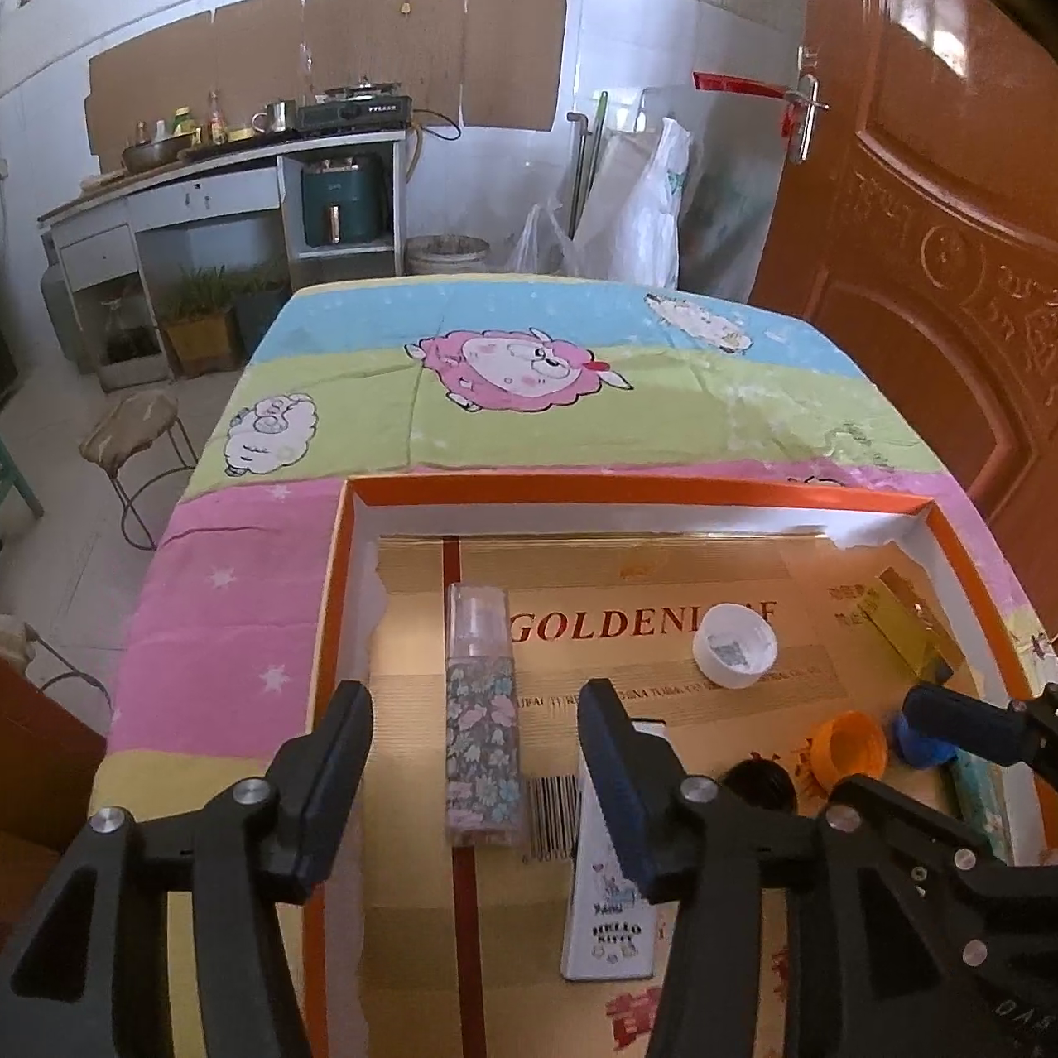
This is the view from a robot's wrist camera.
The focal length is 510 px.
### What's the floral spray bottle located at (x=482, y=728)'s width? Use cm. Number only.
2

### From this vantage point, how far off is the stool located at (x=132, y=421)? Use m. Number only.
0.87

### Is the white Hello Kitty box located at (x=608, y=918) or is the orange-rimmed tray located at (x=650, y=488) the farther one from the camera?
orange-rimmed tray

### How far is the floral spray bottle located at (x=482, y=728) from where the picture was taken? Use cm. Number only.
13

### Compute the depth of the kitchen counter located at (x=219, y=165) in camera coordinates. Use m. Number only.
0.92

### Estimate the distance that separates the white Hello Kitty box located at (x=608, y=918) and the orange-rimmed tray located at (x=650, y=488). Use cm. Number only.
15

